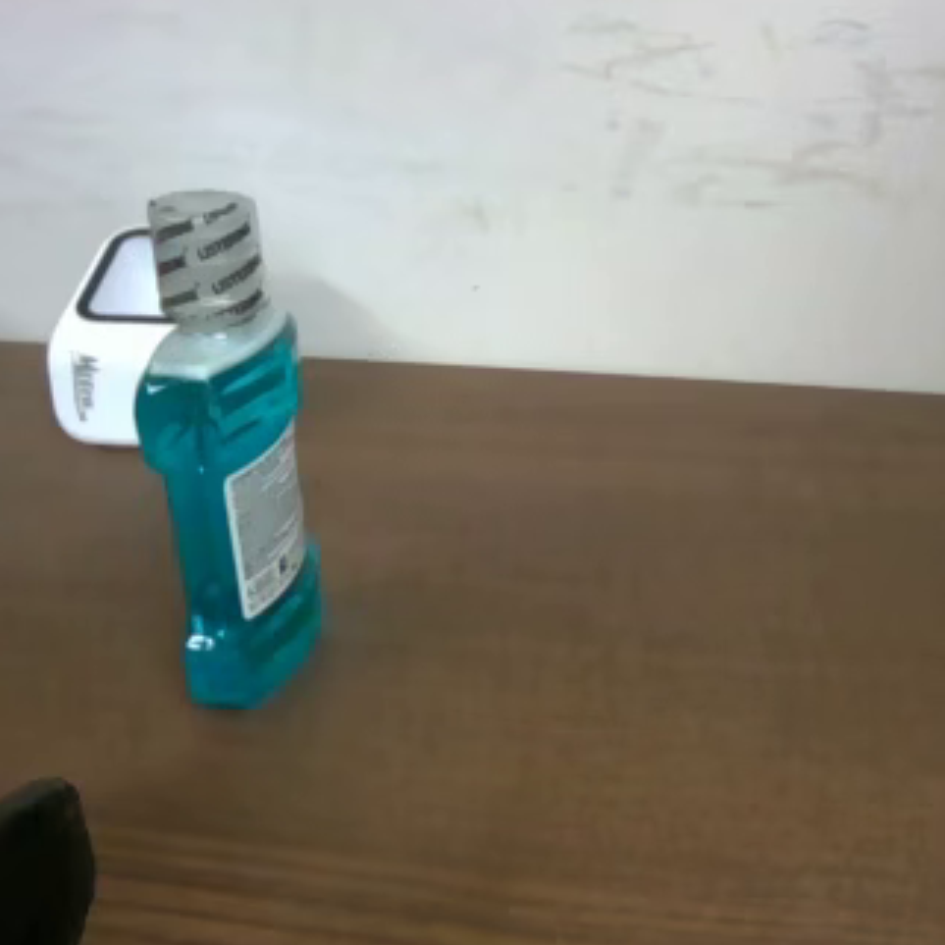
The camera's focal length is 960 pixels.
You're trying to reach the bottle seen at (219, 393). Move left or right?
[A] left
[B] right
A
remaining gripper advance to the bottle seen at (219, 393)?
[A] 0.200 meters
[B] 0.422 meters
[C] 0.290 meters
A
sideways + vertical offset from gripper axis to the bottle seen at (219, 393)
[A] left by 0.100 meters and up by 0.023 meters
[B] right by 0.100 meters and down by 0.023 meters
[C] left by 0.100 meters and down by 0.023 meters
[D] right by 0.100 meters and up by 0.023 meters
C
